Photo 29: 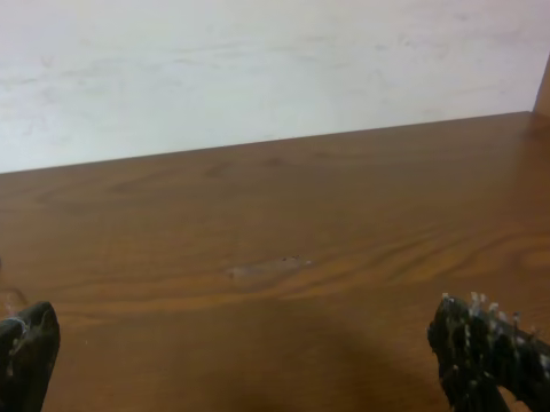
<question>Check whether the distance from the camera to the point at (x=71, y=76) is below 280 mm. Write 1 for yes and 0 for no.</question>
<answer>0</answer>
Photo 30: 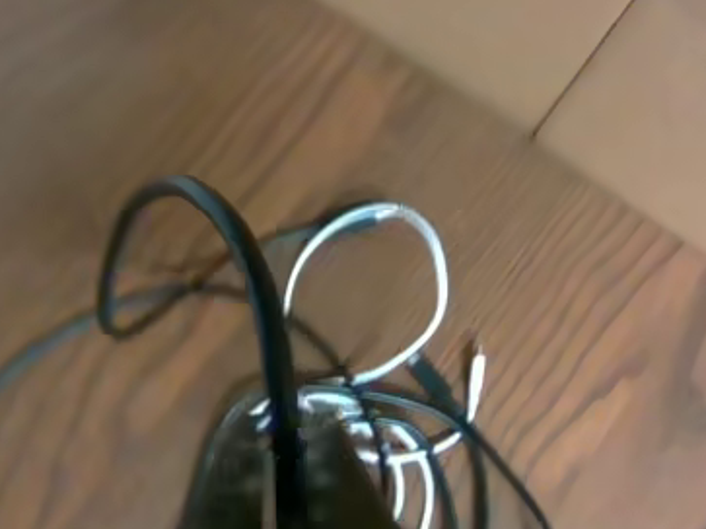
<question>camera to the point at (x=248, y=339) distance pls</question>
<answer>337 mm</answer>
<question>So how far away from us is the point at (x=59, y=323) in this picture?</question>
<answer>326 mm</answer>
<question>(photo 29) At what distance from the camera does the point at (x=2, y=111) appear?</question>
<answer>517 mm</answer>
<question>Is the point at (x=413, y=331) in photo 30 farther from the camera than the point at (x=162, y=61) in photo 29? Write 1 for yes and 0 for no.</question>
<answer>0</answer>
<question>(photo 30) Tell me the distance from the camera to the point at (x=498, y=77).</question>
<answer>382 mm</answer>
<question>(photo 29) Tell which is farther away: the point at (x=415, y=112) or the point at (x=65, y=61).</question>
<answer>the point at (x=415, y=112)</answer>
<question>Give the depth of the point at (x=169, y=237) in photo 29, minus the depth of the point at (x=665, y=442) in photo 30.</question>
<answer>61 mm</answer>
